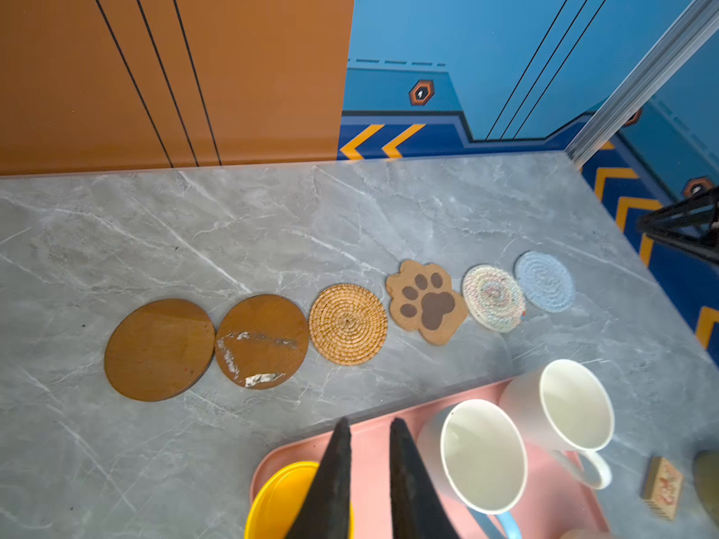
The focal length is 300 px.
Compare the white cup at pixel (557, 403) with the woven coaster at pixel (491, 289): which one is closer to the camera? -> The white cup.
